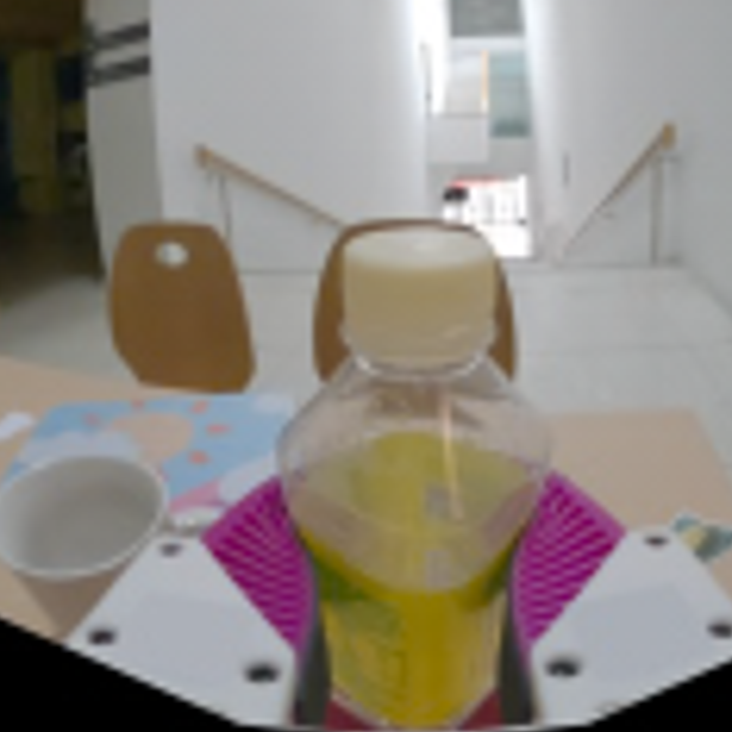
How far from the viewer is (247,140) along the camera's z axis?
3917mm

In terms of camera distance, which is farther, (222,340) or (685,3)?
(685,3)

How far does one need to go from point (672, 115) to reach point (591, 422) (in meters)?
3.20

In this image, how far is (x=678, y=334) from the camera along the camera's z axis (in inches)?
88.55

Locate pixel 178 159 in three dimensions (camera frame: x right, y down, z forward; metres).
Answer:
(-1.249, -1.280, 3.235)

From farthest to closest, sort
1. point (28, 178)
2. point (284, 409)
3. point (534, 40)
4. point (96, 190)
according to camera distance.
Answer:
point (28, 178)
point (534, 40)
point (96, 190)
point (284, 409)

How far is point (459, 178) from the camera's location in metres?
7.42

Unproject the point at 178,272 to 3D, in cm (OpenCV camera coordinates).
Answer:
(-38.9, -17.9, 107.3)

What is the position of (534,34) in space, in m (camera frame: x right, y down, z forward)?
(2.316, -4.501, 6.289)

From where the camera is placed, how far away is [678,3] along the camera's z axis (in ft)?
7.35

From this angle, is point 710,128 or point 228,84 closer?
point 710,128

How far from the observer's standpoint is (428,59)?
6815mm

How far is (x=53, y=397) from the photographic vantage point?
0.52m

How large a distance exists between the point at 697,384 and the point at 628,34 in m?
2.96

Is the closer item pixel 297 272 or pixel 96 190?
pixel 96 190

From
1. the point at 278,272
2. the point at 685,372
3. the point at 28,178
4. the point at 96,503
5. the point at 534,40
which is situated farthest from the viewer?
the point at 28,178

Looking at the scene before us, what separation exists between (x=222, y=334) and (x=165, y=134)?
2.59 meters

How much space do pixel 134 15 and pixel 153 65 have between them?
392 mm

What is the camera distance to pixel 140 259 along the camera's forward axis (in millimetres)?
1090

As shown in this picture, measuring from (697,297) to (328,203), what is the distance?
377.2cm

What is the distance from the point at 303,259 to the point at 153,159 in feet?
6.73

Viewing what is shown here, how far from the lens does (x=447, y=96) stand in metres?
6.96

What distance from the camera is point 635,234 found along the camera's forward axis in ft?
11.69
